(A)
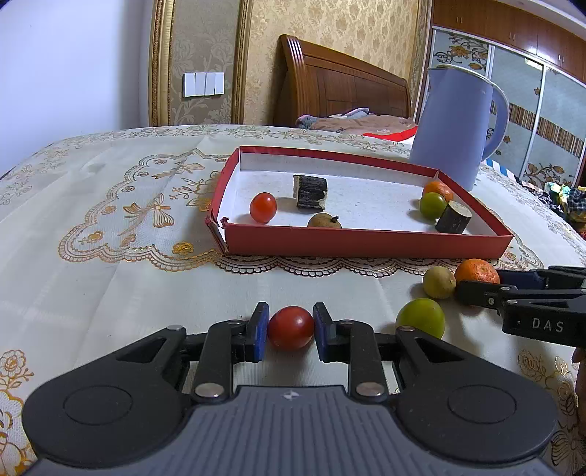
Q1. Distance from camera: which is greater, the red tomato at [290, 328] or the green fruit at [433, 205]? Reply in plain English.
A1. It would be the green fruit.

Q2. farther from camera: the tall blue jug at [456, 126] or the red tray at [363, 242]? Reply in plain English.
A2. I think the tall blue jug.

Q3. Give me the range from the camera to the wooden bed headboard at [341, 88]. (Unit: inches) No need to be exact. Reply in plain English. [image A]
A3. The camera is 55 inches from the wooden bed headboard at [341, 88].

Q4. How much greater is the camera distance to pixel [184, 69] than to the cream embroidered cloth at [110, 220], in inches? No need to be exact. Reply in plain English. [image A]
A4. The gap is 20 inches.

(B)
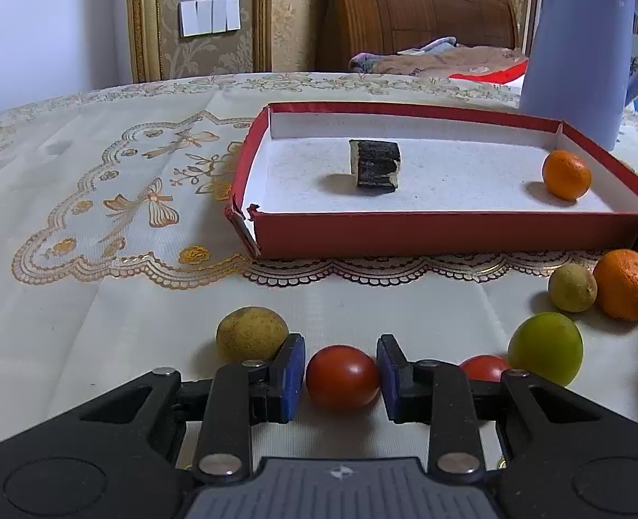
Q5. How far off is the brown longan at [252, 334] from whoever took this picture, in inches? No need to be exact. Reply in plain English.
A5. The brown longan at [252, 334] sits about 6 inches away.

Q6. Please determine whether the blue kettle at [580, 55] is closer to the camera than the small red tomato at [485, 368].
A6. Nope

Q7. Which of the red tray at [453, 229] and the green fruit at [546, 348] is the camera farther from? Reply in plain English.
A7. Farther: the red tray

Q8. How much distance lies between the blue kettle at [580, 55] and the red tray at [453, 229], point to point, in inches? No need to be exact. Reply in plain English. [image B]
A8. It's about 15 inches.

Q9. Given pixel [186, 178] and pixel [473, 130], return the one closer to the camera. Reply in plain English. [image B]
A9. Going with pixel [186, 178].

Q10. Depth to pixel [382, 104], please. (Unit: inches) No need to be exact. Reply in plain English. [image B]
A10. I'd estimate 14 inches.

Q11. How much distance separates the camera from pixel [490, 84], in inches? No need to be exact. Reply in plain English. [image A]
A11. It's about 14 inches away.

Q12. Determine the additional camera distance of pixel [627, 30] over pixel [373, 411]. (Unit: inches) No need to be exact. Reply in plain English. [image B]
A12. Roughly 7 inches.

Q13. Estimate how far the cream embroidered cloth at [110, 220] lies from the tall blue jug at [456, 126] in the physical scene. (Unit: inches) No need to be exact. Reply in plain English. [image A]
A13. Close to 22 inches.

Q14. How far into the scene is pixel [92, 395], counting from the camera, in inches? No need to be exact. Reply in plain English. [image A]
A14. 2 inches.

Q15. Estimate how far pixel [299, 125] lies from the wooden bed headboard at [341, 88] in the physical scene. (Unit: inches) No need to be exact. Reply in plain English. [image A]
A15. Close to 20 inches.

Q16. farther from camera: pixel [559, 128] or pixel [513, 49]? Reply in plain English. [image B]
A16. I think pixel [513, 49].

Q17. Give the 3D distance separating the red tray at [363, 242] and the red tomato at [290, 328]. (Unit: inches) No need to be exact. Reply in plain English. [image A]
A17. That's roughly 4 inches.

